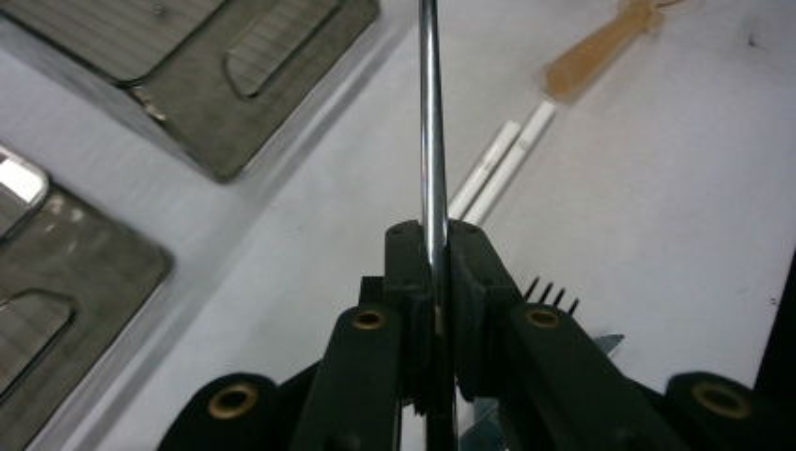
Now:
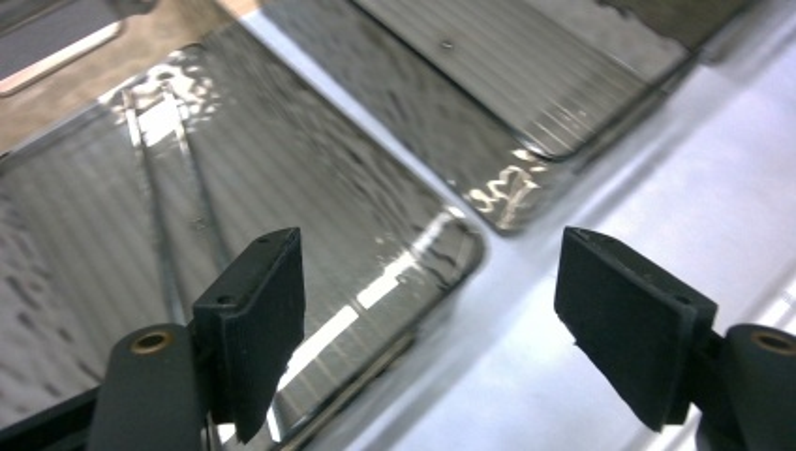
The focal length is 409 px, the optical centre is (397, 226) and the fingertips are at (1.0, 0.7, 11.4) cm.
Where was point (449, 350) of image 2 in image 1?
[173, 308]
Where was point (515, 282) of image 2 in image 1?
[236, 224]
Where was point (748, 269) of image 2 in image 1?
[459, 148]
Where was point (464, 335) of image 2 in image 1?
[188, 289]
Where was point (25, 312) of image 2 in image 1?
out of view
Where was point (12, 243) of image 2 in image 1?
out of view
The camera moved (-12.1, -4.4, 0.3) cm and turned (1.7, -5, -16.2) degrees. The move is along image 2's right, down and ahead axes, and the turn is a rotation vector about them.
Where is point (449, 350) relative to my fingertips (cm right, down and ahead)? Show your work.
In image 1: (173, 308)
Lens distortion: small
Without the rotation = (173, 308) rotated by (-1.7, 5, 16.2) degrees = (201, 258)
Parallax in x = 201 - 449 = -248 px
Pixels from centre = 201 - 397 = -196 px
Depth = (focal length × move right - pixels from centre × move ahead) / parallax = (409 × (-12.1) - (-196) × 0.3) / (-248) = (-4948.9 - (-58.8)) / (-248) = -4890.1 / (-248) = 19.7 cm
Right of the camera = (x - centre x) × depth / focal length = (449 - 397) × 19.7 / 409 = 2.5 cm
Down from the camera = (y - centre y) × depth / focal length = (350 - 226) × 19.7 / 409 = 6.0 cm
Offset = (right, down, depth) - fingertips = (2.5, 6.0, 19.7) - (1.0, 0.7, 11.4) = (1.5, 5.3, 8.3) cm
Would the fingertips close on that exact spot? no
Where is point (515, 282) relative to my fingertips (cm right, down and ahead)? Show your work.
In image 1: (236, 224)
Lens distortion: small
Without the rotation = (236, 224) rotated by (-1.7, 5, 16.2) degrees = (281, 197)
Parallax in x = 281 - 515 = -234 px
Pixels from centre = 281 - 397 = -116 px
Depth = (focal length × move right - pixels from centre × move ahead) / parallax = (409 × (-12.1) - (-116) × 0.3) / (-234) = (-4948.9 - (-34.8)) / (-234) = -4914.1 / (-234) = 21.0 cm
Right of the camera = (x - centre x) × depth / focal length = (515 - 397) × 21.0 / 409 = 6.1 cm
Down from the camera = (y - centre y) × depth / focal length = (282 - 226) × 21.0 / 409 = 2.9 cm
Offset = (right, down, depth) - fingertips = (6.1, 2.9, 21.0) - (1.0, 0.7, 11.4) = (5.1, 2.2, 9.6) cm
Would the fingertips close on that exact spot? no
